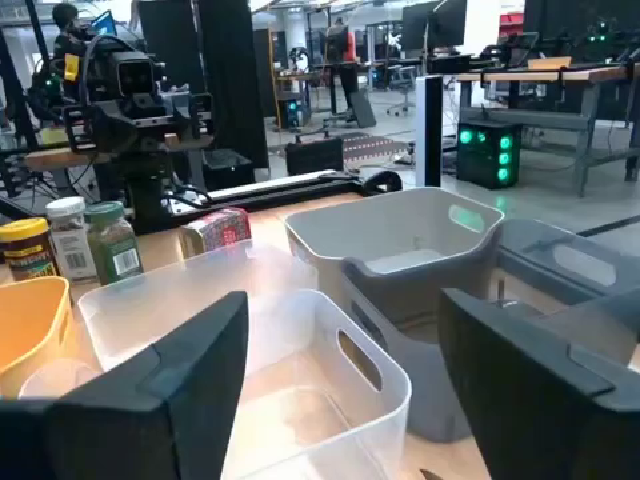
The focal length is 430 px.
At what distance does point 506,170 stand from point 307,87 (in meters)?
2.20

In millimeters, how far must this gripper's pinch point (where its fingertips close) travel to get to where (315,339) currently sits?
278

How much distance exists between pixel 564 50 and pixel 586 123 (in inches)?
25.29

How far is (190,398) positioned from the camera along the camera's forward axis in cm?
6.4

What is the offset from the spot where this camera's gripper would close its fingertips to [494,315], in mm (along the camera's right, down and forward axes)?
(32, -3, -18)

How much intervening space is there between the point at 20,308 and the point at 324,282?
0.28 m

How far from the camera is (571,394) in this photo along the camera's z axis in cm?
6.3

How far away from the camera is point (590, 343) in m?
0.29

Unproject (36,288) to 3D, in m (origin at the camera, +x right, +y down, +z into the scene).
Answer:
(-0.255, 0.044, 0.374)

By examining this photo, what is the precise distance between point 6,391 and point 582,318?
0.37 m

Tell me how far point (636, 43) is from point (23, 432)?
3611 millimetres

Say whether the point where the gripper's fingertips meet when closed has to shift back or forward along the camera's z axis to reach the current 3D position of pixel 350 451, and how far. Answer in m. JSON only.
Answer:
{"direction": "forward", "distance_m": 0.097}

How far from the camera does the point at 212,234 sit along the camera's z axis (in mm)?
436

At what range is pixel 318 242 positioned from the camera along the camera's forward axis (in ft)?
1.65

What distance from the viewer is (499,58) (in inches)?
122.89

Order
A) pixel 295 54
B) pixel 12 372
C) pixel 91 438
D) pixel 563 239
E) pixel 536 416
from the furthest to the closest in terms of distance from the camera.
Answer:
pixel 295 54 > pixel 563 239 > pixel 12 372 > pixel 536 416 > pixel 91 438

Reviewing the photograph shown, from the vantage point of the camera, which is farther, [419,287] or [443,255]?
[443,255]

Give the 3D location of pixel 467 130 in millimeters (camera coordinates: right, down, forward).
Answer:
(1061, -796, 3183)

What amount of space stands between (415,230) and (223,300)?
1.568 ft

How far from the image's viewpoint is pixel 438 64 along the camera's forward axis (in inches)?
126.27

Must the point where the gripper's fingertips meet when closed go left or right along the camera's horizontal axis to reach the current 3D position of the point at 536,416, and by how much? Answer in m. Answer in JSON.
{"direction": "right", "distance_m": 0.030}

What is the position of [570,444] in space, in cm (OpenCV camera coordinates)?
(3.6, 2.9, 6.4)

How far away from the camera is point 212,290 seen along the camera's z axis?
430 mm

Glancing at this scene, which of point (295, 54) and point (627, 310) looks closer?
point (627, 310)

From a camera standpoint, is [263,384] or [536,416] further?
[263,384]

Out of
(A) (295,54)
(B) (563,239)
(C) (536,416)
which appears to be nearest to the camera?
(C) (536,416)

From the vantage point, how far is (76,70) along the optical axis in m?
0.52
